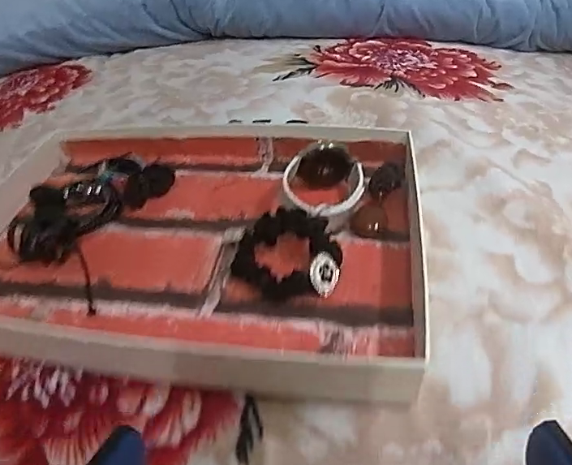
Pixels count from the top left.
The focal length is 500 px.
How far back from the lens is the spot at pixel (x=468, y=308)? (Unit: inches) Answer in JSON.

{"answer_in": 10.7}

what is distance of the spot at pixel (x=61, y=87) to the camera
(Unit: inches) Answer in JSON.

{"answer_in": 26.8}

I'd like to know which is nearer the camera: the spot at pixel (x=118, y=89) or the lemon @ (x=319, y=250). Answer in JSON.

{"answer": null}

At which pixel can you see the black scrunchie, and how far away, in inches? Answer in JSON.

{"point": [283, 251], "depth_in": 12.4}

